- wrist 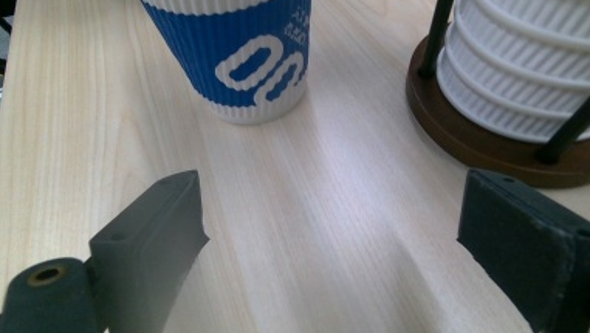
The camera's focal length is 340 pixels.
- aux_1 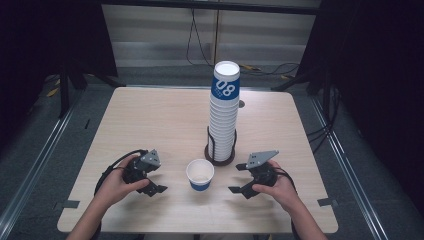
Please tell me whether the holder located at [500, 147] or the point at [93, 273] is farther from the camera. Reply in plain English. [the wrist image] I think the holder located at [500, 147].
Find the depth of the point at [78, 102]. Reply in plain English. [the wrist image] Maybe 19.5 cm.
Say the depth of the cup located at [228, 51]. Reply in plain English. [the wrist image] About 12.8 cm.
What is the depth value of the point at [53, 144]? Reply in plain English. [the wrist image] 17.9 cm from the camera.
